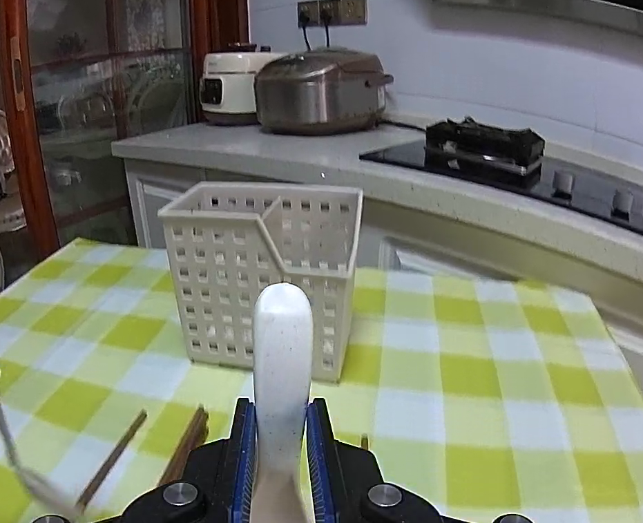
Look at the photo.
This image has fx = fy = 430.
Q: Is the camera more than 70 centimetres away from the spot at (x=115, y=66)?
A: Yes.
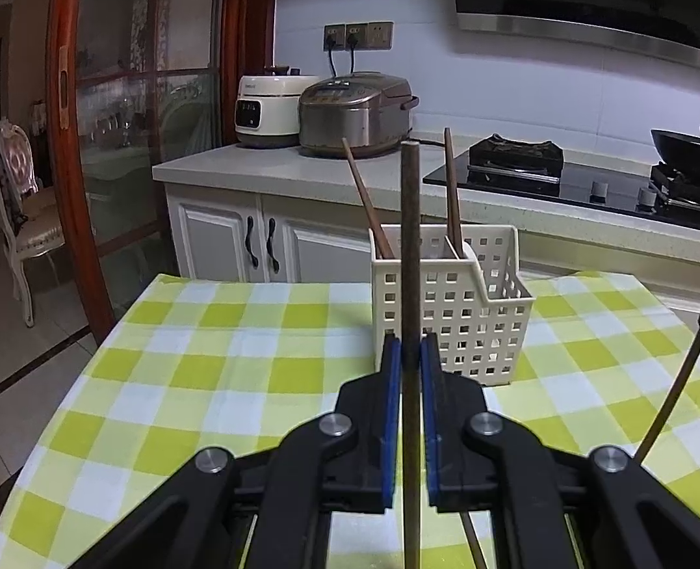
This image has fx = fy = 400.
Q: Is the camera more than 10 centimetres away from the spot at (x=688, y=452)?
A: Yes.
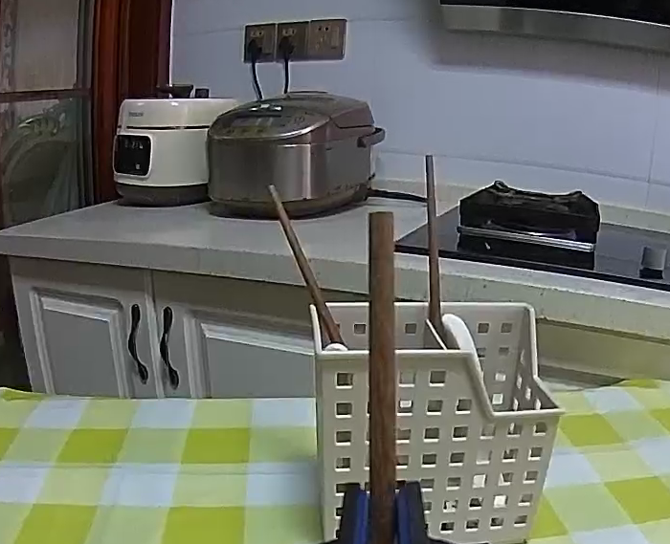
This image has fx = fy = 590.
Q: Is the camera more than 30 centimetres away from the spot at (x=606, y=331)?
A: Yes.
